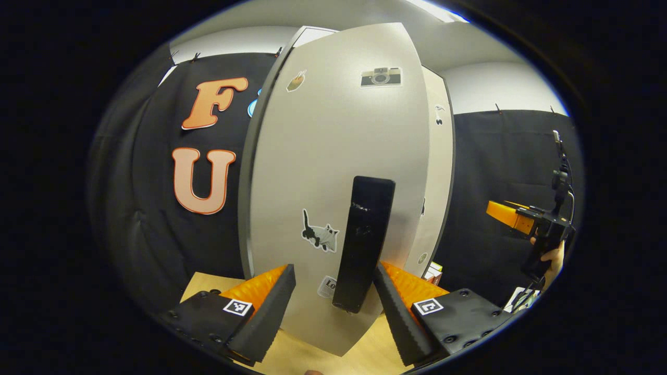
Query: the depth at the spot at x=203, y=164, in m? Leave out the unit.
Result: 0.508
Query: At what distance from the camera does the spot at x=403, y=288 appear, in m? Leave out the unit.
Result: 0.091
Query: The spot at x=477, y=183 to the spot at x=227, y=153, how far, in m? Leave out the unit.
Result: 1.504
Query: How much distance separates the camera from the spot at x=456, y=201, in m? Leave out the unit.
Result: 0.969
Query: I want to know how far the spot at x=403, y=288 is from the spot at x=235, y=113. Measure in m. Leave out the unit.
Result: 0.766
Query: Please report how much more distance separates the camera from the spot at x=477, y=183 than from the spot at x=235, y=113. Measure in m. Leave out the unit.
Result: 0.365
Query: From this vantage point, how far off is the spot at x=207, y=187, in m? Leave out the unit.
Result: 0.532
